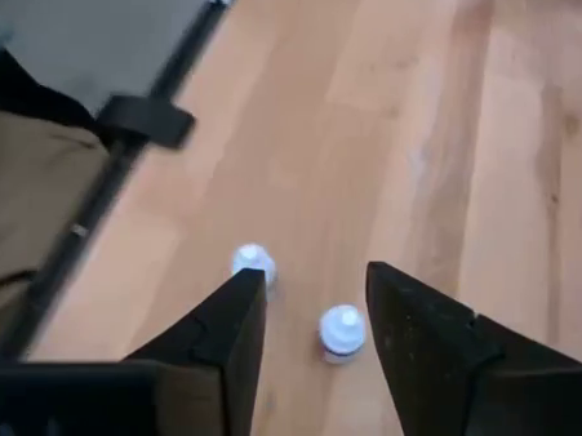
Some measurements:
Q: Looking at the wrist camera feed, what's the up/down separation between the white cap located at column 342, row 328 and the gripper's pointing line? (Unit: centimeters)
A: down 4.1
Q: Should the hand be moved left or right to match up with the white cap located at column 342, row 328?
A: right
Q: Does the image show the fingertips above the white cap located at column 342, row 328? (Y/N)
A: Y
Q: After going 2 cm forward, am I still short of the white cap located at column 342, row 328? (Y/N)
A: Y
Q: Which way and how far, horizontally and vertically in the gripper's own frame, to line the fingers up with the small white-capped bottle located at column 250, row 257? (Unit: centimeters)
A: left 2.1, then down 2.1
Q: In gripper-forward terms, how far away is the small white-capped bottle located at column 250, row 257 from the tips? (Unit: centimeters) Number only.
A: 5.2
